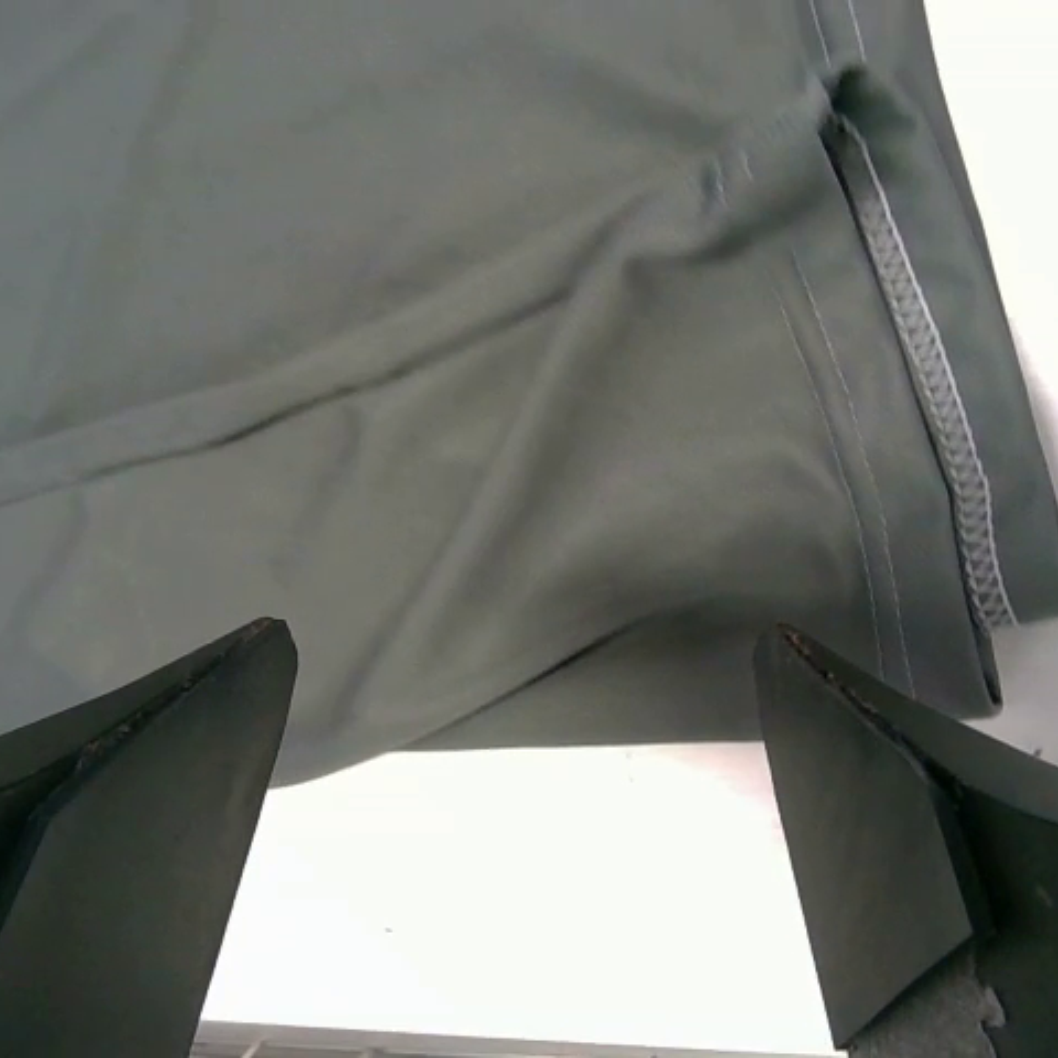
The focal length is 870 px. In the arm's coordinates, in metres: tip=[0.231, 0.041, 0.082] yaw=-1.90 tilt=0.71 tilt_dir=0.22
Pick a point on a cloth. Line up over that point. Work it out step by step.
Cloth: pixel (527, 351)
Spot straight below the gripper: (655, 532)
Error right in the picture ≈ -0.034 m
Error up in the picture ≈ 0.042 m
Picture right, in the arm's axes = (cos(yaw), sin(yaw)) = (cos(-1.90), sin(-1.90)) = (-0.323, -0.946)
Picture up, in the arm's axes = (-sin(yaw), cos(yaw)) = (0.946, -0.323)
Move = error right × picture right + error up × picture up = -0.034 × (-0.323, -0.946) + 0.042 × (0.946, -0.323) = (0.051, 0.019) m
New position = tip + move = (0.231, 0.041) + (0.051, 0.019) = (0.282, 0.060) m
Distance to move = √(0.051² + 0.019²) = 0.054 m
Lined up to begin with (within 0.02 m)? 0.054 ≥ 0.02, so no
